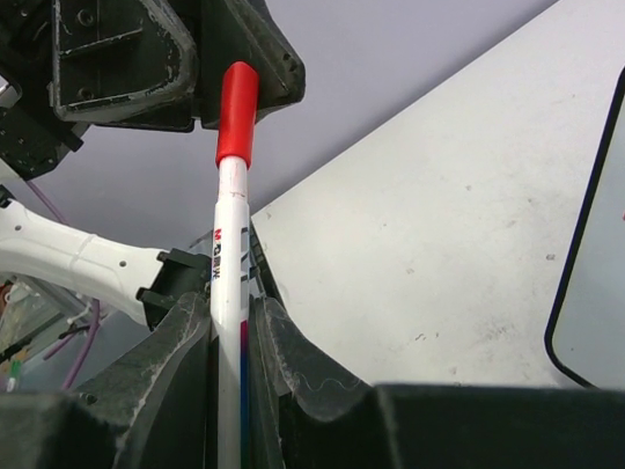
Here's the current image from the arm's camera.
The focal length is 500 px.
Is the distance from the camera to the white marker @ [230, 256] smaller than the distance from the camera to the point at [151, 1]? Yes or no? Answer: yes
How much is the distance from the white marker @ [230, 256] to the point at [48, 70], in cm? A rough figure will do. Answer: 23
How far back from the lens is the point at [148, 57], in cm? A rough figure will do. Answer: 17
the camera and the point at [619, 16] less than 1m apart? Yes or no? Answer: yes
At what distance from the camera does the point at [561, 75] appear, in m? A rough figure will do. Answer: 0.63
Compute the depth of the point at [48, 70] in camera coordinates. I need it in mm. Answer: 287
